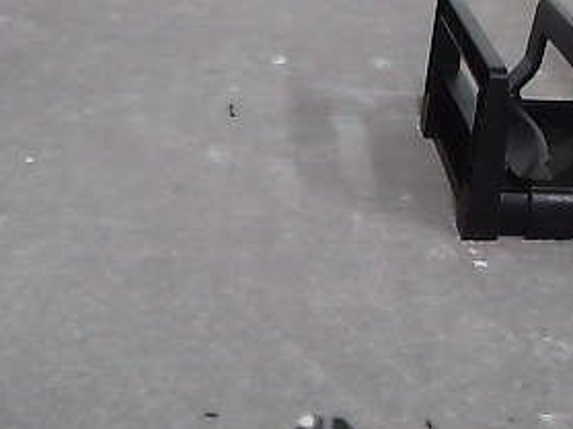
**In terms of distance to the camera, which is greater: the point at (442, 60) or the point at (27, 25)?**
the point at (27, 25)

**Distance from the point at (243, 175) to the point at (155, 42)?**
~0.193 m

**I'm trying to tell which is farther from the camera, the point at (58, 60) or the point at (243, 175).**
the point at (58, 60)

**I want to know how far the point at (370, 362) is from the camera.**
~0.335 m

